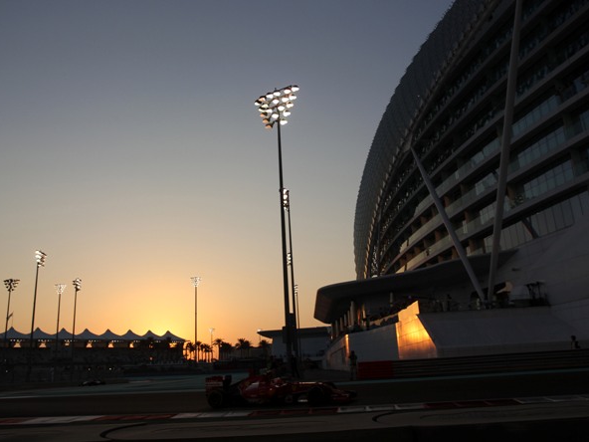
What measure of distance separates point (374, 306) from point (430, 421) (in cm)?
4746

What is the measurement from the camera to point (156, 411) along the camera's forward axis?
13678 millimetres

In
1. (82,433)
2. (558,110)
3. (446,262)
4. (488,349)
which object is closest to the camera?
(82,433)

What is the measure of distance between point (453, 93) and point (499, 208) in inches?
799

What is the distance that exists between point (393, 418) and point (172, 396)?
12.5 meters

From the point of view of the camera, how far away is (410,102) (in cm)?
5775

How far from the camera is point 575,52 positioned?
119 feet

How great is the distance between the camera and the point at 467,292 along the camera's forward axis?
48.1m

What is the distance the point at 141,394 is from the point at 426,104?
140 ft

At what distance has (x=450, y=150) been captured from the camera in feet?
173

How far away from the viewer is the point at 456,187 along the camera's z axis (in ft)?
164

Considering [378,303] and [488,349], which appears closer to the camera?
[488,349]

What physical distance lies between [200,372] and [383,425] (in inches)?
2686

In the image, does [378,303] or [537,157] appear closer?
[537,157]

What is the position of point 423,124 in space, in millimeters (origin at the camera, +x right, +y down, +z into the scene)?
(13815, -10292, 56819)

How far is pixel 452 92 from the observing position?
166ft

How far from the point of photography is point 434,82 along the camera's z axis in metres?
52.0

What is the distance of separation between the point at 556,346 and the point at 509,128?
1271 cm

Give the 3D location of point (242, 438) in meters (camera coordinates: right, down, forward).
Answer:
(-0.79, 3.27, 7.96)

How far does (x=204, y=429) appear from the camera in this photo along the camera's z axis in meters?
9.56

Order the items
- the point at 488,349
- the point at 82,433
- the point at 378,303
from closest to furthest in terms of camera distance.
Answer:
1. the point at 82,433
2. the point at 488,349
3. the point at 378,303

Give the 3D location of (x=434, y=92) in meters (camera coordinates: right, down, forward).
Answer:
(13.82, -12.74, 52.41)

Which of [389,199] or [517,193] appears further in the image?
[389,199]
